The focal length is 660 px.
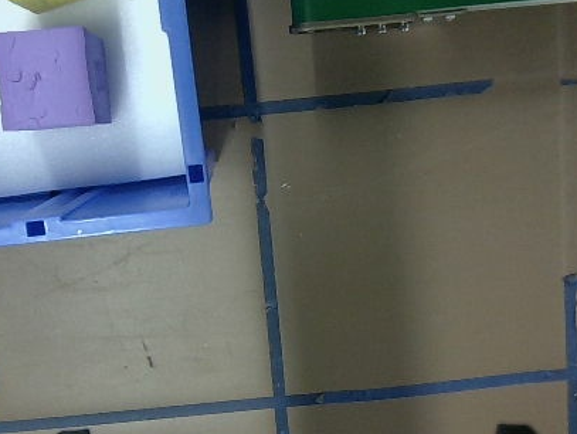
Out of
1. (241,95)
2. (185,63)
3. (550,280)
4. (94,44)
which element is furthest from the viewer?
(550,280)

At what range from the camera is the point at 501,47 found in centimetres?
50.5

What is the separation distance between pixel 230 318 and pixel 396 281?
13.5cm

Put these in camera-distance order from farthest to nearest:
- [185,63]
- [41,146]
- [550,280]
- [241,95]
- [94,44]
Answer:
1. [550,280]
2. [241,95]
3. [41,146]
4. [94,44]
5. [185,63]

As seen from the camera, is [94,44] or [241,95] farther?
[241,95]

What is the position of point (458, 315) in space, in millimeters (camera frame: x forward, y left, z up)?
(538, -135, -79)

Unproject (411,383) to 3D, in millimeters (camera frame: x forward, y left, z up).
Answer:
(545, -100, -136)

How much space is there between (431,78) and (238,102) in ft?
0.48

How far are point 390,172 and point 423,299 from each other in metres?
0.11

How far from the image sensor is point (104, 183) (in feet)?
1.52

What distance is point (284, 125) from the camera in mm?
503

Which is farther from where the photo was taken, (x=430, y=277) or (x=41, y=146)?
(x=430, y=277)

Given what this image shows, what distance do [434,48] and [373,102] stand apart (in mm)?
60

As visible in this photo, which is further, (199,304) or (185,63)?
(199,304)

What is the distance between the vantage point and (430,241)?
52.6 centimetres

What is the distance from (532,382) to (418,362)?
94 mm

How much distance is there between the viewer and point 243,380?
1.755 feet

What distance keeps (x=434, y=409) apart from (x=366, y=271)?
0.426 ft

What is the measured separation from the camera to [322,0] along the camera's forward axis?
421 millimetres

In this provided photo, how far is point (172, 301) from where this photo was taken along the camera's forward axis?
520 mm

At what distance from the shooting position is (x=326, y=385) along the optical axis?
21.26 inches

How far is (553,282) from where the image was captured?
0.54m

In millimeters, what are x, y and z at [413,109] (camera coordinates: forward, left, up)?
(508, -95, 82)
